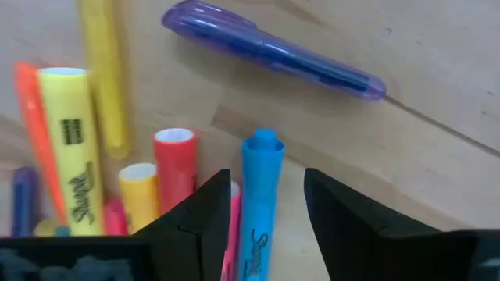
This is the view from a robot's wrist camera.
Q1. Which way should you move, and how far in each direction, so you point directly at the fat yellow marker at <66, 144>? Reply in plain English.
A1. To center the fat yellow marker at <66, 144> on the tool axis, the gripper moves 9.2 cm left and 1.3 cm up.

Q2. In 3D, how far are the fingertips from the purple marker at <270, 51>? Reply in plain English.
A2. The purple marker at <270, 51> lies roughly 5.3 cm from the fingertips.

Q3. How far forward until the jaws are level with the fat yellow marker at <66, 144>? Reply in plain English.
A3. In the pointing direction, the distance still to close between the jaws and the fat yellow marker at <66, 144> is 0.9 cm.

